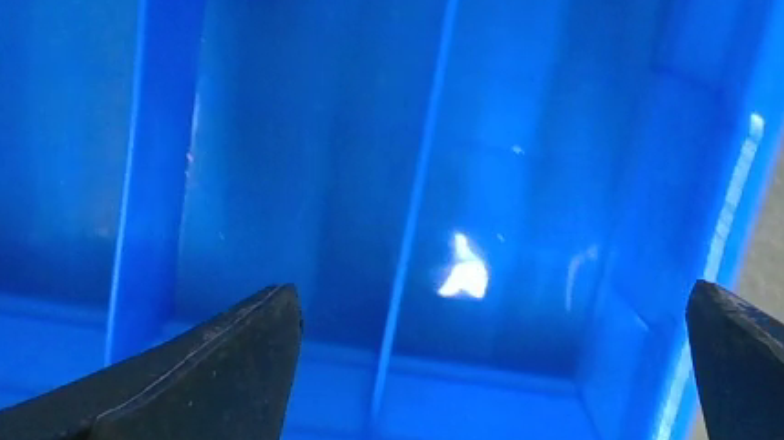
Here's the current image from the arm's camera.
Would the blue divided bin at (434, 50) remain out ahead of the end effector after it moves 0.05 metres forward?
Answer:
yep
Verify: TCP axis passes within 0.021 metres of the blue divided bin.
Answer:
nope
